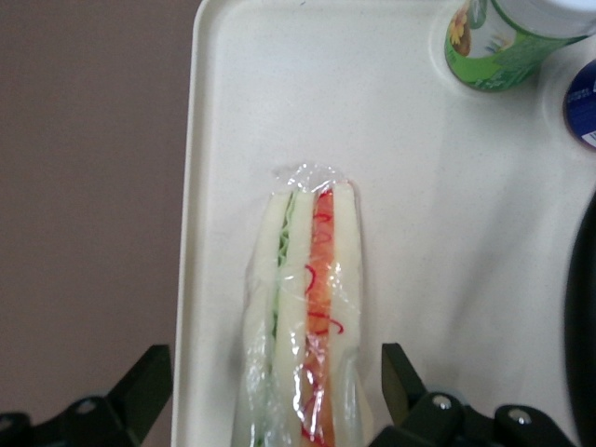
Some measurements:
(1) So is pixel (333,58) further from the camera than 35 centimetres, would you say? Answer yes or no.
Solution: no
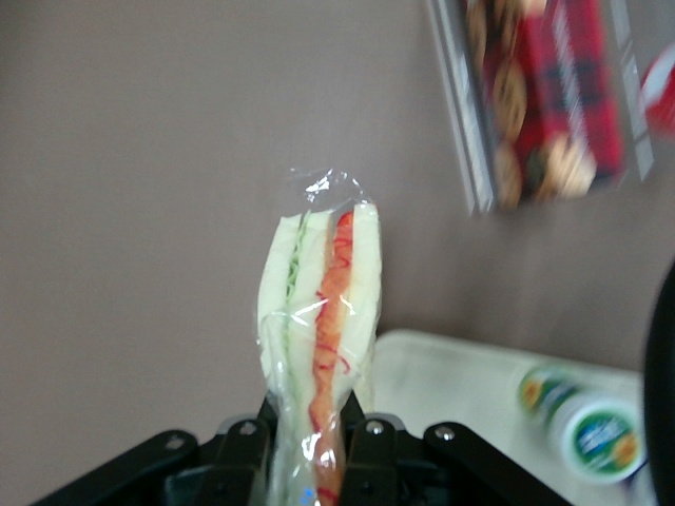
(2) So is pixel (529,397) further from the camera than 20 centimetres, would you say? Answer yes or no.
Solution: yes
